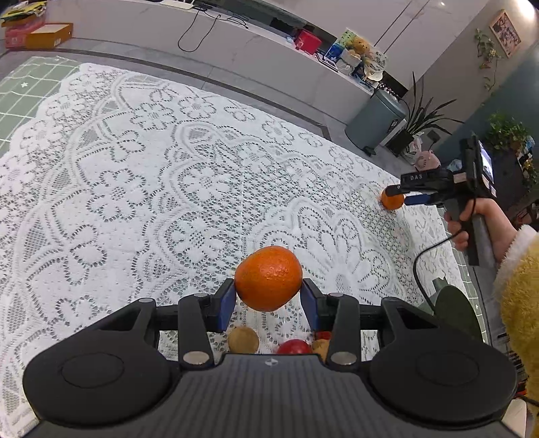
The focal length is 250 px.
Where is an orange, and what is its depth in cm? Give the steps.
Position in the image: (268, 277)
Edges: (241, 299), (296, 257)
Span in the image = √((296 − 241)² + (299 − 257)²) = 69 px
Actual span ≈ 4.0 cm
Depth = focal length × actual span / span in the image = 250 × 4.0 / 69 = 14.5 cm
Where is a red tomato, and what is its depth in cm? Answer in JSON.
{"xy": [294, 345], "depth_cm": 19.9}
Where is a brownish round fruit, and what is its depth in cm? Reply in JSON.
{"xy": [242, 339], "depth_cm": 18.3}
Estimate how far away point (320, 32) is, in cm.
133.5
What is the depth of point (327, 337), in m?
0.22
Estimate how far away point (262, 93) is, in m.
1.36
